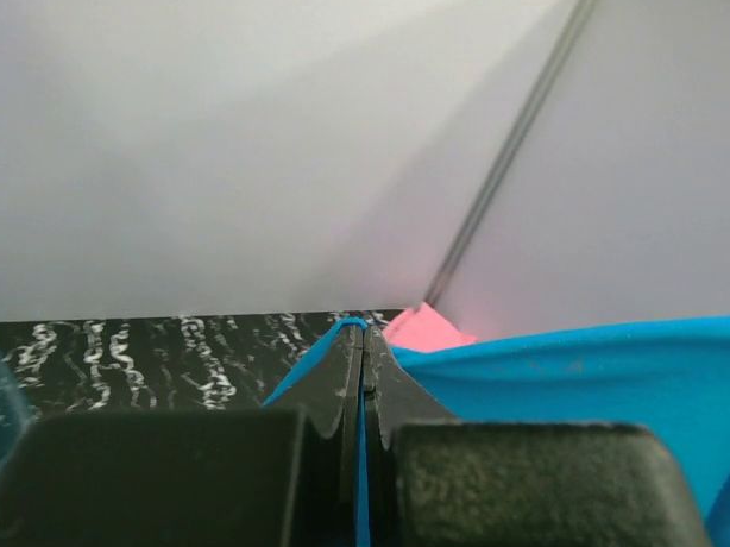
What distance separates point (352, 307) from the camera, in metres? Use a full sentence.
The distance from the camera to point (352, 307) is 1.156 metres.
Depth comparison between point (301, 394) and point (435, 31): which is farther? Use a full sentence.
Comparing how far point (301, 394) and point (435, 31) are from the camera, the farther is point (435, 31).
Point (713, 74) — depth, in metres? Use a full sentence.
The range from the camera to point (713, 74) is 0.754 metres.
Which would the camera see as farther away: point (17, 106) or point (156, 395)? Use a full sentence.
In terms of distance to the camera, between point (17, 106) and point (156, 395) the larger belongs to point (156, 395).
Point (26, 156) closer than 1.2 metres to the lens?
yes
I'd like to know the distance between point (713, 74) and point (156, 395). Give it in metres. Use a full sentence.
As the crow flies, point (713, 74) to point (156, 395) is 1.044 metres.
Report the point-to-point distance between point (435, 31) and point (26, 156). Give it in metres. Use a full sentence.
The Euclidean distance from point (435, 31) to point (26, 156) measures 0.661 metres.
